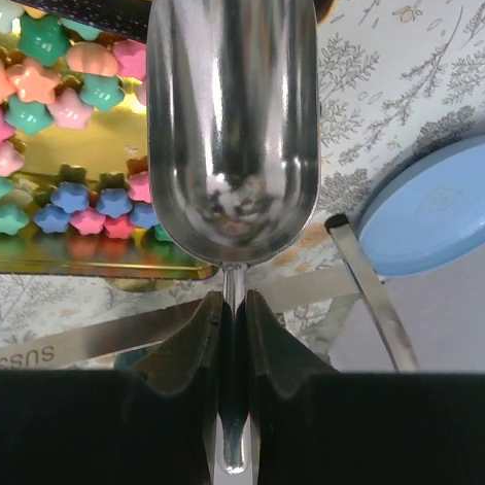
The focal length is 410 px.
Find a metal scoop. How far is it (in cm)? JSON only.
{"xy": [233, 98], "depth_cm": 11.3}
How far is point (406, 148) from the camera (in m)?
0.339
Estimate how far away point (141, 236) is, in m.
0.318
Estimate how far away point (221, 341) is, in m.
0.103
